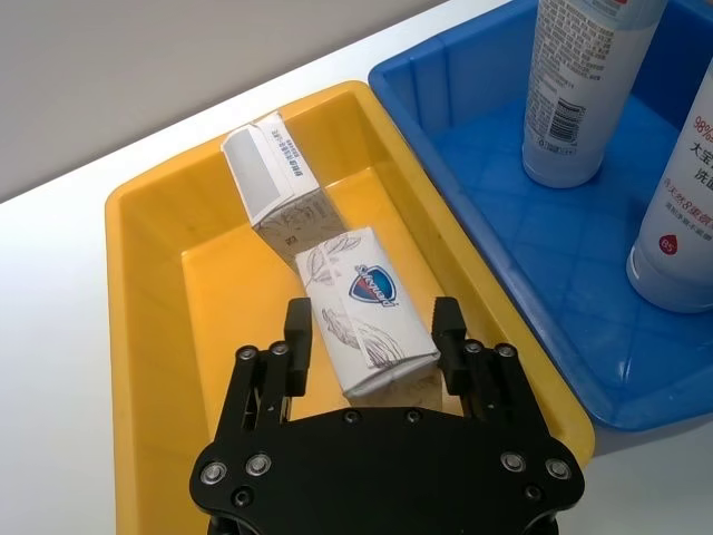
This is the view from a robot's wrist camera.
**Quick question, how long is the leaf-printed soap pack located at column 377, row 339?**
About 5.9 cm

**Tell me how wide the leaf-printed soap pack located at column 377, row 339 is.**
About 3.4 cm

